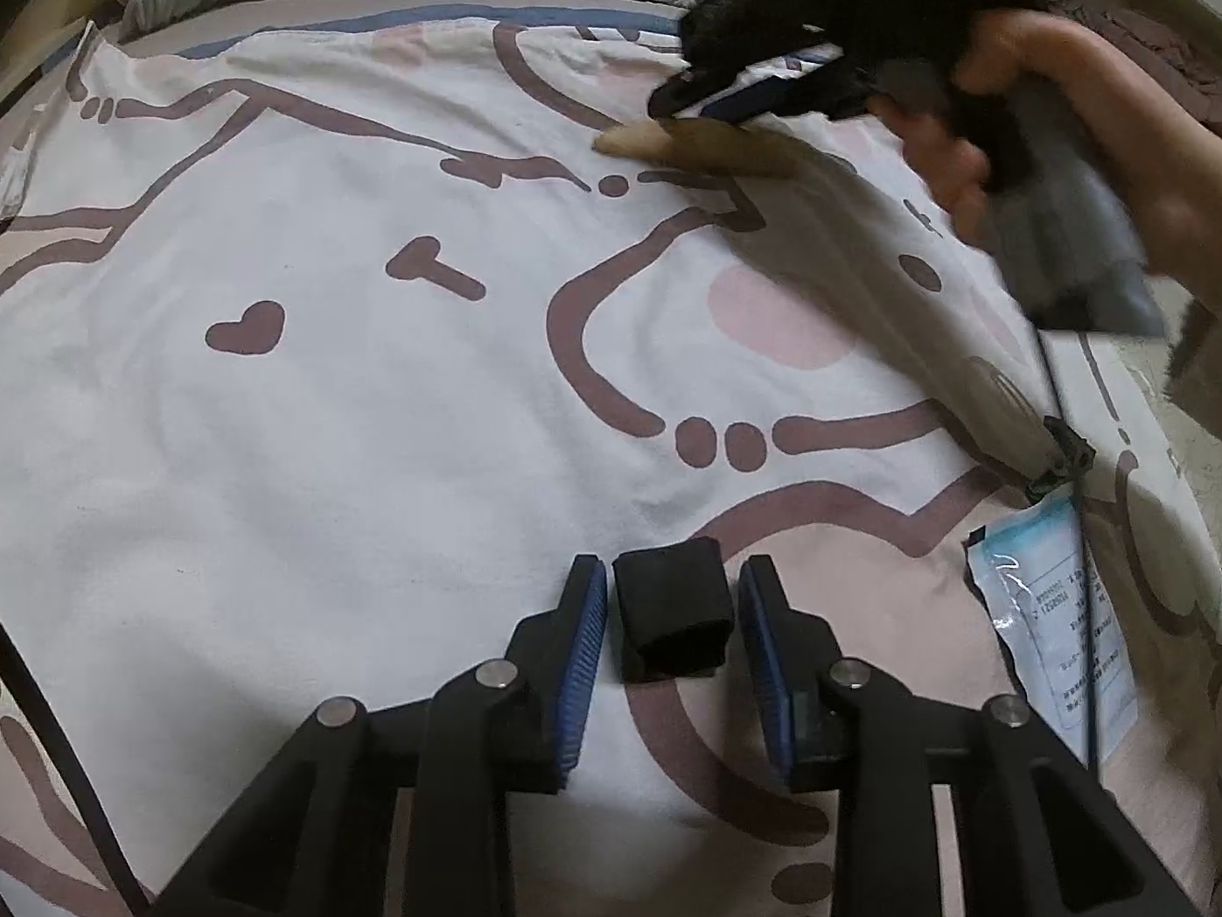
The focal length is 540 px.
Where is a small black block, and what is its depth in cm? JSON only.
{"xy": [675, 601], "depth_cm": 10.7}
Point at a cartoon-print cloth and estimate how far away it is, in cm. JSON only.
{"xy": [335, 345], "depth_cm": 12.4}
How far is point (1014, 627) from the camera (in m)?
0.14
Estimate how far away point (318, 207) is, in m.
0.14
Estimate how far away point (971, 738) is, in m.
0.06
